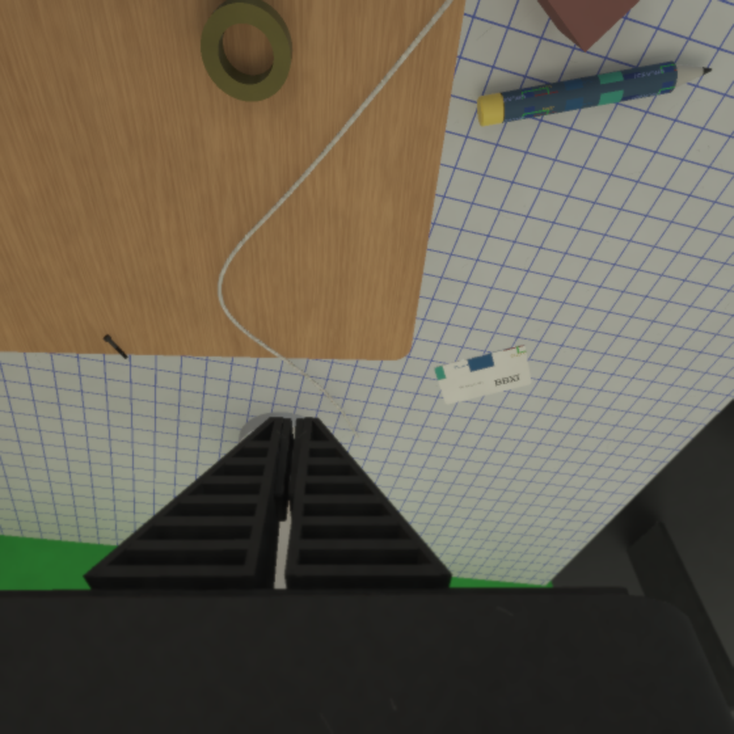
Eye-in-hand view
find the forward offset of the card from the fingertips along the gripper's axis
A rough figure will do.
Approximately 30 centimeters.

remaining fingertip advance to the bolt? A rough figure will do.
Approximately 29 centimeters.

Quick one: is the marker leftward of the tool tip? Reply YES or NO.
NO.

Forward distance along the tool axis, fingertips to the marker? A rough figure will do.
Approximately 28 centimeters.

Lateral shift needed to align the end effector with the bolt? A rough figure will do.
Left: 20 centimeters.

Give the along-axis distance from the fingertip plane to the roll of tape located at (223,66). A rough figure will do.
Approximately 28 centimeters.

